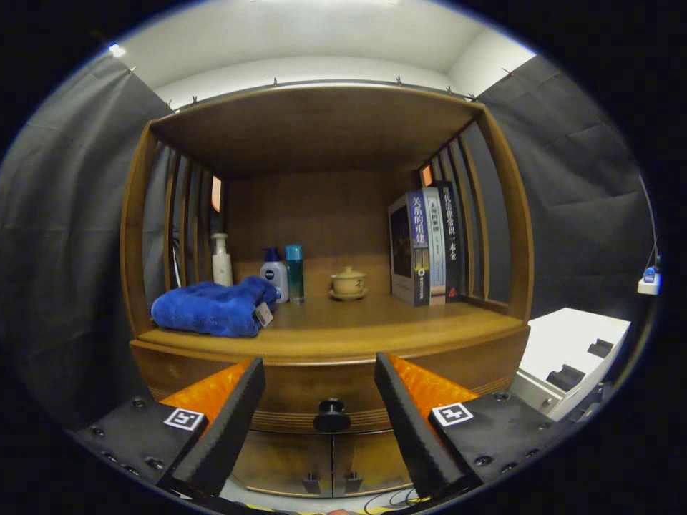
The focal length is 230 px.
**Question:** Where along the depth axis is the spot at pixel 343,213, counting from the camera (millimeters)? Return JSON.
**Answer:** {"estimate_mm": 604}

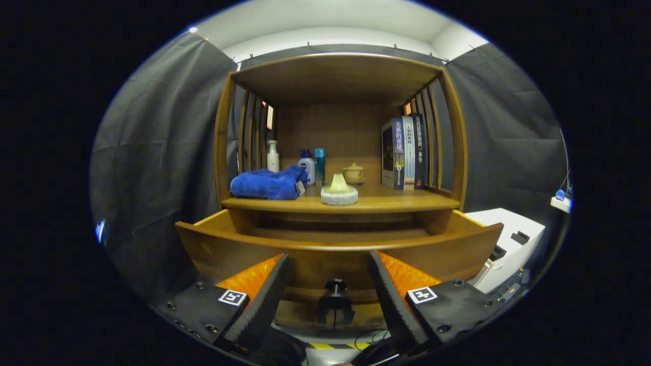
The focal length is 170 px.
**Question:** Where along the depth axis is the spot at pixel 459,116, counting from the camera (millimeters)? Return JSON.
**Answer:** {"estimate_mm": 245}

